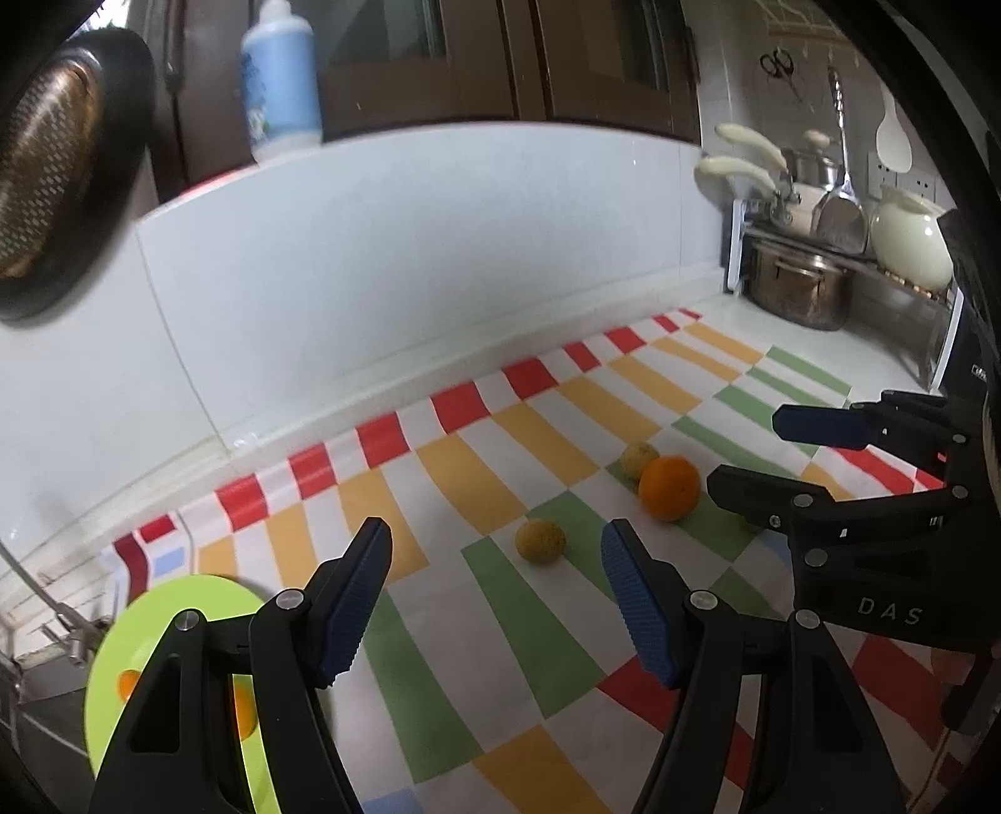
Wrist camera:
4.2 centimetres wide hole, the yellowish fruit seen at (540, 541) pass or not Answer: yes
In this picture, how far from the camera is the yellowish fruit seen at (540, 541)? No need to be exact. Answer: Looks like 20 centimetres.
